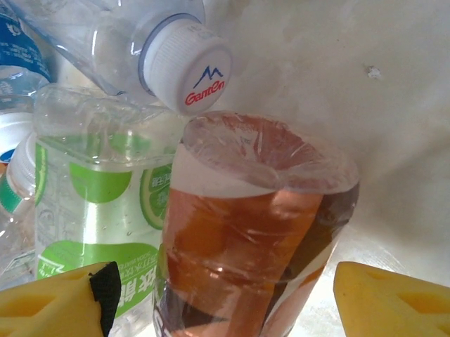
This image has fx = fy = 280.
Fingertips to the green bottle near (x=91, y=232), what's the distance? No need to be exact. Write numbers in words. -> fifty-five millimetres
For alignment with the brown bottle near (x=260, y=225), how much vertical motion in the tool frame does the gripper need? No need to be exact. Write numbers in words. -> up: thirty-four millimetres
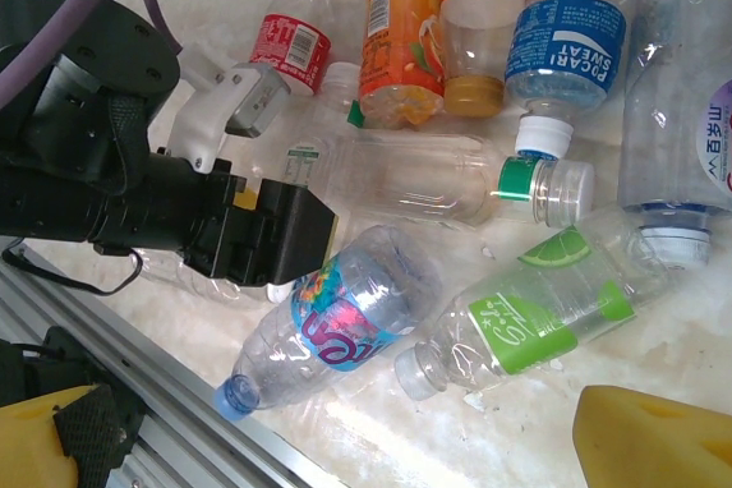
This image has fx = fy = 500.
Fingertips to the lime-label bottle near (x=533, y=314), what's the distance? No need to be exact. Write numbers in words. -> one hundred ninety-eight millimetres
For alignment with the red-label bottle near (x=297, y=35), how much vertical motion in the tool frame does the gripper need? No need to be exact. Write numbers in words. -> up: thirty-one millimetres
